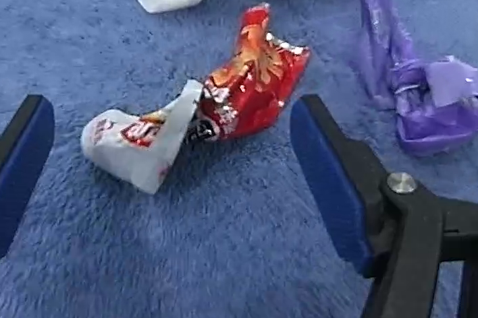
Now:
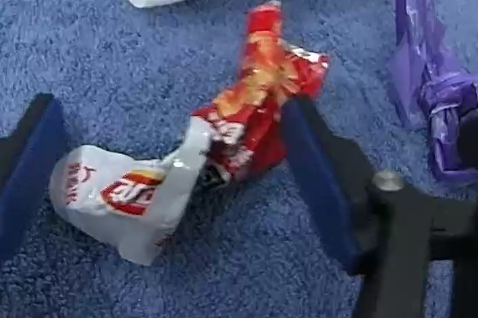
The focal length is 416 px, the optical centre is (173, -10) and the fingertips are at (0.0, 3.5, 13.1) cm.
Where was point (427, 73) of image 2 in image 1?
[391, 61]
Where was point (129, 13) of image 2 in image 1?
[143, 16]
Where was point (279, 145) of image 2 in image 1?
[264, 116]
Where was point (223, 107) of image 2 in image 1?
[217, 78]
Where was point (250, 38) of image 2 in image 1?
[241, 32]
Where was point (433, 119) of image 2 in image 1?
[397, 99]
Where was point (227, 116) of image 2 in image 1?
[219, 85]
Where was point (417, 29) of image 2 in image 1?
[381, 25]
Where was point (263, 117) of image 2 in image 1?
[247, 86]
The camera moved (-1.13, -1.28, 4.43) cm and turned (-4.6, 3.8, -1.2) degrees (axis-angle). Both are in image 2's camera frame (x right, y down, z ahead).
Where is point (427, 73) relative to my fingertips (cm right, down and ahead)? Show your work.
Match in image 1: (391, 61)
Lens distortion: too large to triangulate
Depth by eye ~ 14.2 cm
Right of the camera ~ 10.2 cm
Down from the camera ~ 3.3 cm
From the fingertips = (right, down, depth) - fingertips = (10.2, 3.3, 14.2) - (0.0, 3.5, 13.1) = (10.2, -0.2, 1.1) cm
If I closed now, would that point be between the fingertips? no
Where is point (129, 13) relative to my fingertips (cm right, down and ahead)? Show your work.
Match in image 1: (143, 16)
Lens distortion: small
Without the rotation = (143, 16) rotated by (4.6, -3.8, 1.2) degrees = (115, -18)
Shift in y = -18 - 13 = -31 px
Pixels from centre = -18 - (-10) = -8 px
Depth = (focal length * move down - pixels from centre * move ahead) / shift = (416 * (-1.28) - (-8) * 4.43) / (-31) = (-532.48 - (-35.44)) / (-31) = -497.04 / (-31) = 16.0 cm
Right of the camera = (x - centre x) * depth / focal length = (129 - 173) * 16.0 / 416 = -1.7 cm
Down from the camera = (y - centre y) * depth / focal length = (13 - (-10)) * 16.0 / 416 = 0.9 cm
From the fingertips = (right, down, depth) - fingertips = (-1.7, 0.9, 16.0) - (0.0, 3.5, 13.1) = (-1.7, -2.6, 2.9) cm
If I closed now, would that point be between the fingertips? no
